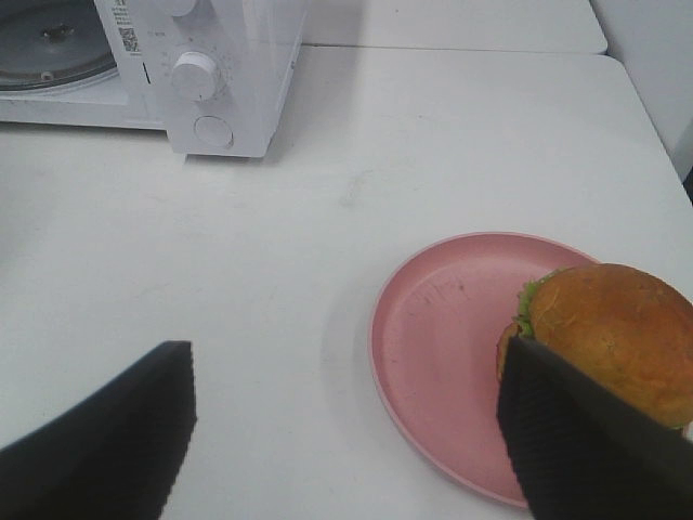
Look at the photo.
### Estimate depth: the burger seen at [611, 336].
approximately 29.6cm

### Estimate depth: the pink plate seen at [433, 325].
approximately 41.4cm

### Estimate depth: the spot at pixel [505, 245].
approximately 44.5cm

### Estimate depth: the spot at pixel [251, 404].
approximately 37.6cm

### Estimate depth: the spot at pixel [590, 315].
approximately 30.6cm

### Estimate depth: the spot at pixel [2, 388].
approximately 38.6cm

